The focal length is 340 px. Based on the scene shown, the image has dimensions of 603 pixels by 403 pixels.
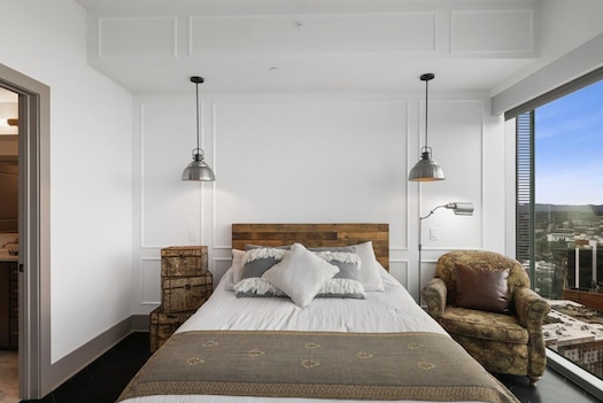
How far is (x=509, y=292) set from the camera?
3.10m

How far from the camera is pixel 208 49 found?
116 inches

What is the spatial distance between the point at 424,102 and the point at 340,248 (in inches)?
70.9

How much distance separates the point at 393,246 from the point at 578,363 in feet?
5.90

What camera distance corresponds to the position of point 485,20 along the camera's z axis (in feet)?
9.61

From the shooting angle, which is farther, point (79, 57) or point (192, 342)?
point (79, 57)

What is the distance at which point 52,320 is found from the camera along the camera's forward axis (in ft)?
8.53

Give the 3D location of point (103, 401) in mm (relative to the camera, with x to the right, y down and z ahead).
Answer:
(-1445, 1463, 2428)

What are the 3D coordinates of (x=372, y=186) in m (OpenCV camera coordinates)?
(0.76, -0.15, 3.69)

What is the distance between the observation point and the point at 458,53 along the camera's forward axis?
2932 mm

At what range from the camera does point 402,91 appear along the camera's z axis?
3.69 meters

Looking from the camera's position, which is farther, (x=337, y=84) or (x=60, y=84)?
(x=337, y=84)

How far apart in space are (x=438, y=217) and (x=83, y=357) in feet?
12.0

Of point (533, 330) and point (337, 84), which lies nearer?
point (533, 330)

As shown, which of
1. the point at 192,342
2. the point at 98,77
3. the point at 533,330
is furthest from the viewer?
the point at 98,77

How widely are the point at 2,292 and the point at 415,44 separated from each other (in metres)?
4.38

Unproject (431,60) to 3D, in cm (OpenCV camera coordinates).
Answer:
(109, -118, 296)

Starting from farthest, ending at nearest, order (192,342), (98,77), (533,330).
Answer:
(98,77), (533,330), (192,342)

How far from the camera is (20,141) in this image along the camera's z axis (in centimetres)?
249

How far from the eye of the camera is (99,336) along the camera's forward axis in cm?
316

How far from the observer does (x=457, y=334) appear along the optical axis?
2.83m

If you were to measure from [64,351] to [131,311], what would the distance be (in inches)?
39.8

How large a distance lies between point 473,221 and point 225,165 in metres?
2.72
